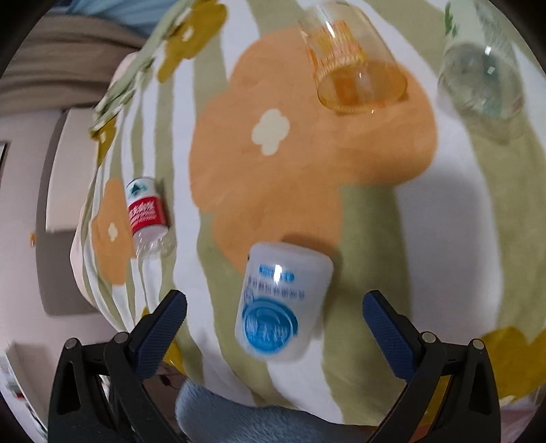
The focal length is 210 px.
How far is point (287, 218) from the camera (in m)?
0.163
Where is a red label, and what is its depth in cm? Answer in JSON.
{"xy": [146, 211], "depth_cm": 26.3}
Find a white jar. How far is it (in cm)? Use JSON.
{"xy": [287, 279], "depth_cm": 11.5}
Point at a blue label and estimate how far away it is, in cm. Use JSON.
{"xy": [270, 323], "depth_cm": 11.5}
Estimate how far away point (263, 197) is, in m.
0.177
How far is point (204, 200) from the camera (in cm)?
23.1
